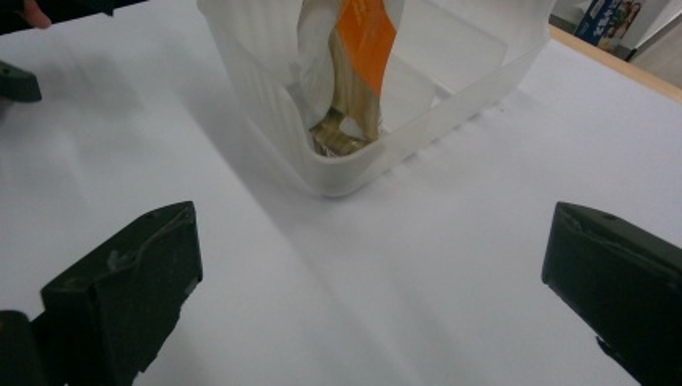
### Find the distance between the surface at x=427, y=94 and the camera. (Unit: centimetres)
~30.2 cm

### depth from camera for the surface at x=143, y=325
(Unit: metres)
~0.065 m

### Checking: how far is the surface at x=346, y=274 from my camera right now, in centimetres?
~20.9 cm

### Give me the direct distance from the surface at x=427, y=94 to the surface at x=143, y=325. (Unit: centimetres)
~28.5 cm

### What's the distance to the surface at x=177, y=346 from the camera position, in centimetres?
~18.6 cm

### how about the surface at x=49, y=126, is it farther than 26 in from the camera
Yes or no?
no

